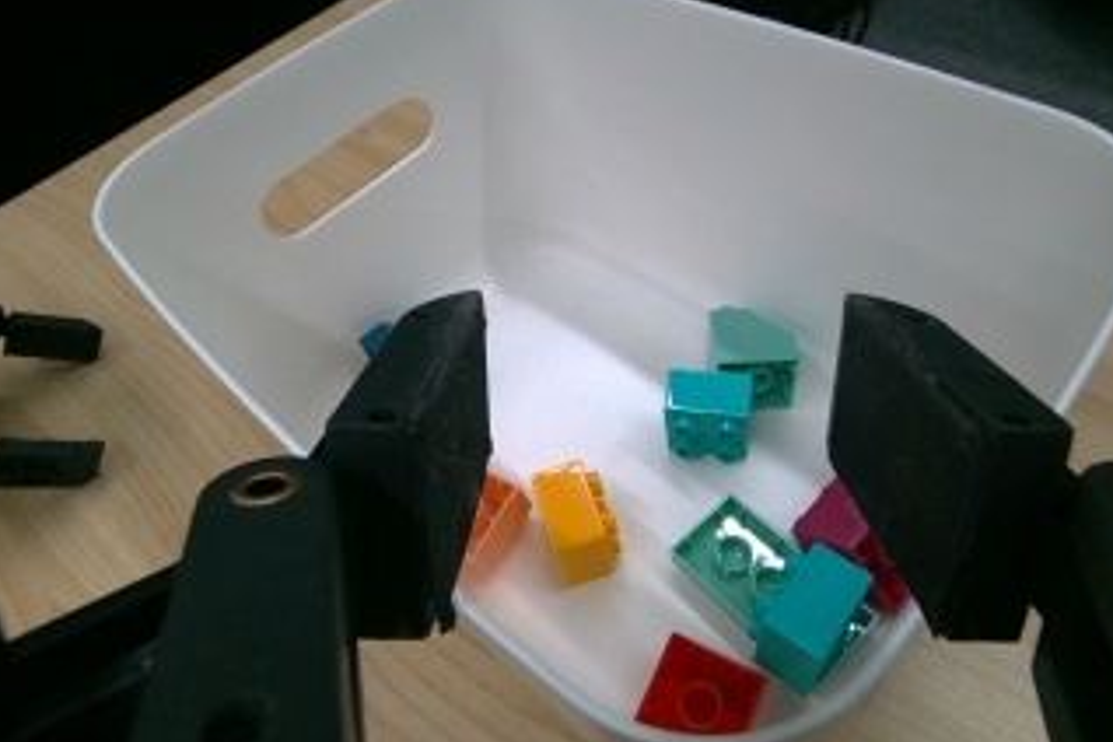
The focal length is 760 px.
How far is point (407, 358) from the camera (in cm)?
8.5
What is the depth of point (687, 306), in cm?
34.5
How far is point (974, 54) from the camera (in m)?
1.489
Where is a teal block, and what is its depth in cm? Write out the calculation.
Location: (708, 397)
Edges: (665, 412), (748, 418)
Size in pixels = sqrt((748 - 665)^2 + (418 - 412)^2) = 83 px
Actual size ≈ 3.0 cm
Distance = focal length * actual size / size in pixels = 760 * 3.0 / 83 = 27.5 cm
